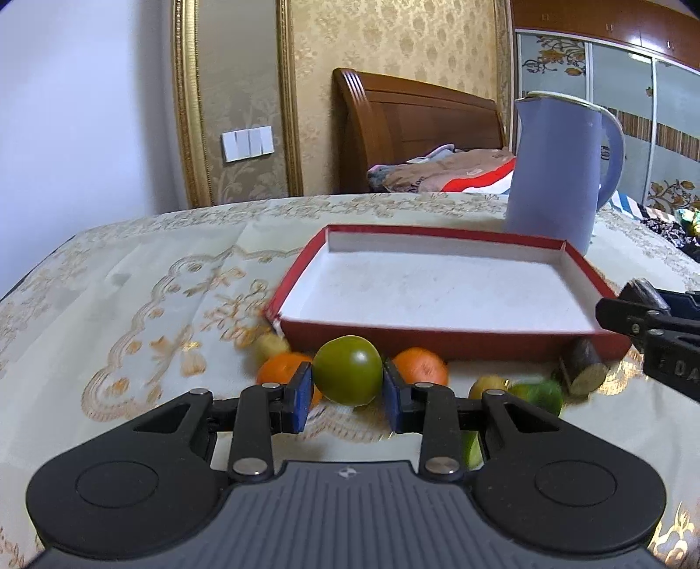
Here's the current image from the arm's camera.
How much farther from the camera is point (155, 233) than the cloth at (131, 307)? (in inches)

About 7.8 inches.

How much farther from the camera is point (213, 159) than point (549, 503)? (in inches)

About 30.8 inches.

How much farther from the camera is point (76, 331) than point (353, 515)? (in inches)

About 8.8 inches.

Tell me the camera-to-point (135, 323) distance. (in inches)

About 11.4 inches.

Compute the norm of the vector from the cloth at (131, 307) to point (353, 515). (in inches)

About 14.3 inches.

